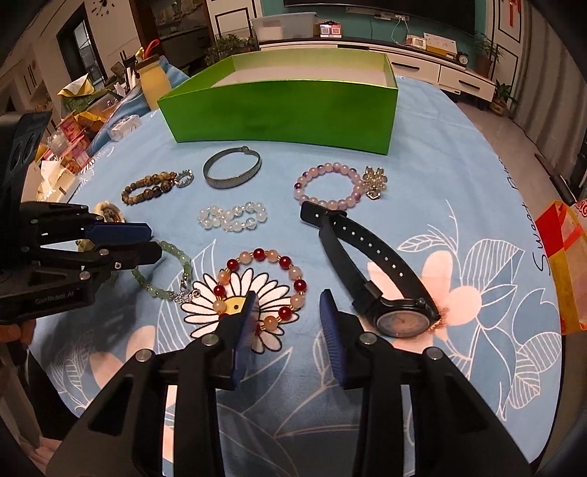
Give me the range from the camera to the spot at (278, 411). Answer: 3.8in
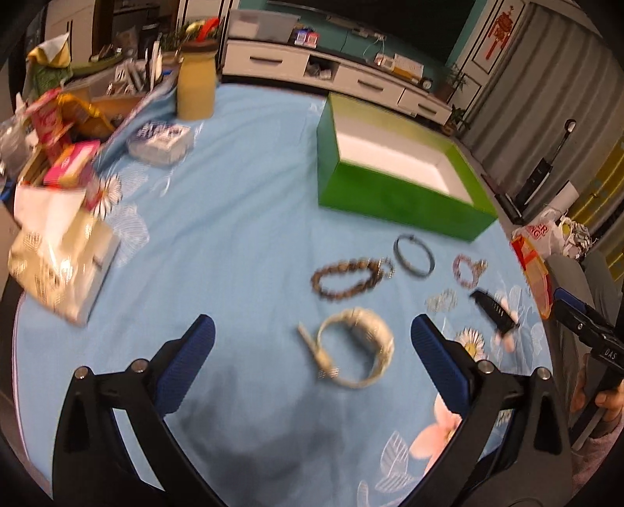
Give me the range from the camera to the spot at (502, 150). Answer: 67.6in
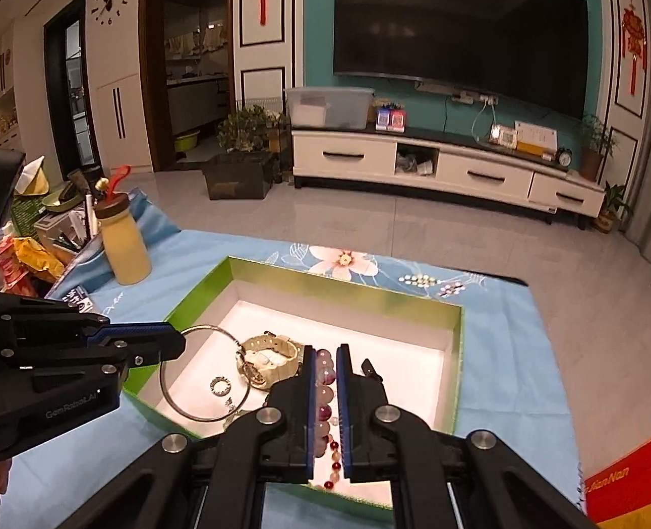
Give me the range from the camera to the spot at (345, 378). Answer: 3.8in
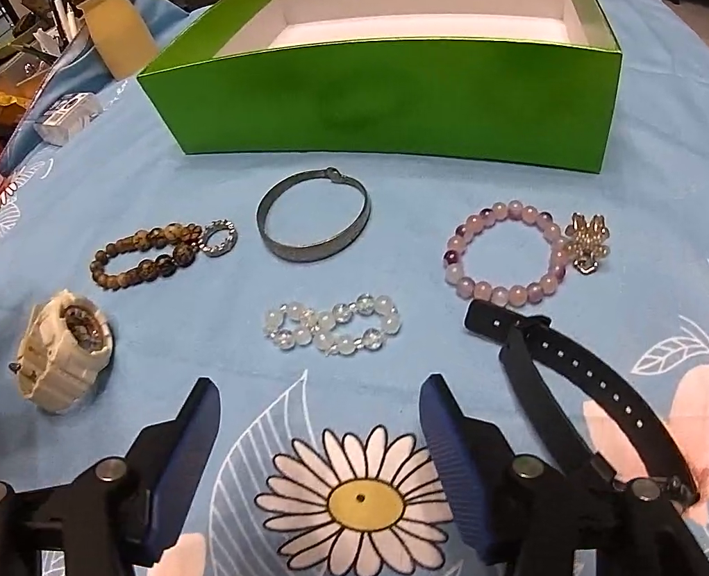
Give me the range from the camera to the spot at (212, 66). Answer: 8.1in
